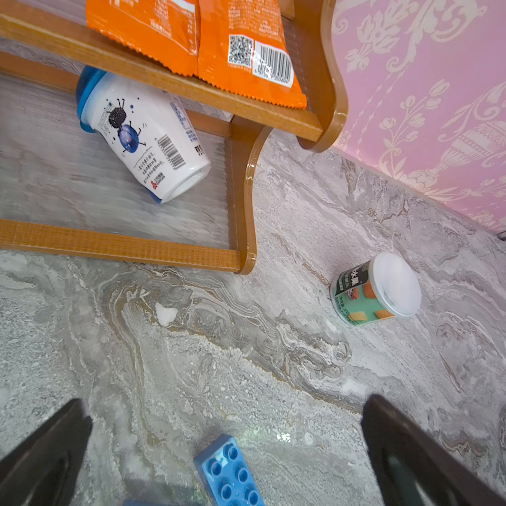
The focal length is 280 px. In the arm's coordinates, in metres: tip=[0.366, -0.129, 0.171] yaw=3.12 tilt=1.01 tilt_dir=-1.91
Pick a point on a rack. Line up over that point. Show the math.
Rack: pixel (14, 20)
Going straight down, the gripper lands at: (137, 405)
Offset right in the image ~ -0.101 m
Offset up in the image ~ 0.145 m
Image right, in the arm's axes = (cos(yaw), sin(yaw)) = (cos(3.12), sin(3.12)) = (-1.000, 0.022)
Image up, in the arm's axes = (-sin(yaw), cos(yaw)) = (-0.022, -1.000)
Move = offset right * image right + offset up * image up = -0.101 * (-1.000, 0.022) + 0.145 * (-0.022, -1.000) = (0.098, -0.147) m
Goal = tip + move = (0.366, -0.129) + (0.098, -0.147) = (0.464, -0.276) m
Distance to move = sqrt(0.098**2 + (-0.147)**2) = 0.177 m
Lined up to begin with (within 0.02 m)? 0.177 >= 0.02, so no
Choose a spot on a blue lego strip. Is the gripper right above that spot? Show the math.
Blue lego strip: pixel (225, 475)
Going straight down, the gripper lands at: (137, 405)
Offset right in the image ~ 0.067 m
Offset up in the image ~ -0.045 m
Image right, in the arm's axes = (cos(yaw), sin(yaw)) = (cos(3.12), sin(3.12)) = (-1.000, 0.022)
Image up, in the arm's axes = (-sin(yaw), cos(yaw)) = (-0.022, -1.000)
Move = offset right * image right + offset up * image up = 0.067 * (-1.000, 0.022) + (-0.045) * (-0.022, -1.000) = (-0.066, 0.046) m
Goal = tip + move = (0.366, -0.129) + (-0.066, 0.046) = (0.300, -0.083) m
Distance to move = sqrt((-0.066)**2 + 0.046**2) = 0.080 m
Lined up (within 0.02 m)? 0.080 >= 0.02, so no
